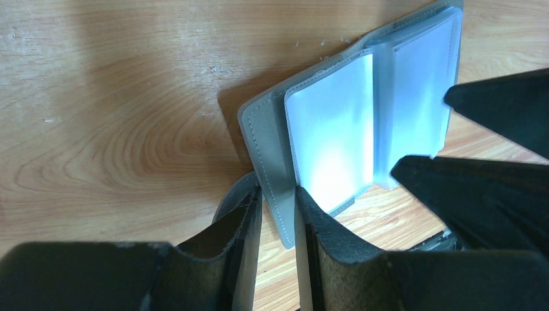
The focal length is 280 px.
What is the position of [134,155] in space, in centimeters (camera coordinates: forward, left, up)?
(11.1, 5.8, 0.1)

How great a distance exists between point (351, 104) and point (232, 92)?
6.3 centimetres

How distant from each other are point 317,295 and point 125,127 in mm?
89

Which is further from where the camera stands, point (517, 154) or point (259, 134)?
point (517, 154)

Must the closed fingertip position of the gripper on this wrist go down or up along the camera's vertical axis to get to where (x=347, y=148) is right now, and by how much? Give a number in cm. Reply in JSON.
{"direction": "up", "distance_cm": 2.3}

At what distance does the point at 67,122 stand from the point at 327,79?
4.10 inches

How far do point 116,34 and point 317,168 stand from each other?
0.349ft

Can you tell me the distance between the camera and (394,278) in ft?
0.10

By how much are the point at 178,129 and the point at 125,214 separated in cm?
4.3

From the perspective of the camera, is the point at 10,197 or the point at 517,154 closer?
the point at 10,197

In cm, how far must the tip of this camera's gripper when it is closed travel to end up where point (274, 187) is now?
0.7

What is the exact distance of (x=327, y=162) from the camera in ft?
0.50

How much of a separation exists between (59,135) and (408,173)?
13.6 cm

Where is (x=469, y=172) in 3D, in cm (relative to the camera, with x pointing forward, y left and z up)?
(10.3, -7.1, -0.5)

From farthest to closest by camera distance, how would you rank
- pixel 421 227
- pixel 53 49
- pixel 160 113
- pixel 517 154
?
pixel 517 154 > pixel 421 227 > pixel 160 113 > pixel 53 49

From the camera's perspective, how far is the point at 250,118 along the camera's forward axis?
0.12 metres

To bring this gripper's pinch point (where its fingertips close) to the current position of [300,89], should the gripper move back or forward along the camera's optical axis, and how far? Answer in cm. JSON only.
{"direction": "back", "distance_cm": 2.6}

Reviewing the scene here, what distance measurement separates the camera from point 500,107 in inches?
5.50

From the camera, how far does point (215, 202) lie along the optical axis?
14.2 cm

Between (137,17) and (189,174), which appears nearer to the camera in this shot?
(137,17)

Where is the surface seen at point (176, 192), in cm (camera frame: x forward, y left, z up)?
(12.8, 4.7, -1.5)

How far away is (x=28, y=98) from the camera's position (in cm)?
8.7

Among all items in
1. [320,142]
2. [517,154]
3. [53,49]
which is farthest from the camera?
[517,154]

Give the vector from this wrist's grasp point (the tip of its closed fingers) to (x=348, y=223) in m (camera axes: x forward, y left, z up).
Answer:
(0.066, -0.055, -0.033)

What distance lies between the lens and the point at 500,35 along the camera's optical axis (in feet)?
0.69

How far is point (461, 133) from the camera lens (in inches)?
9.77

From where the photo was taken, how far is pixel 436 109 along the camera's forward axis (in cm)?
17.4
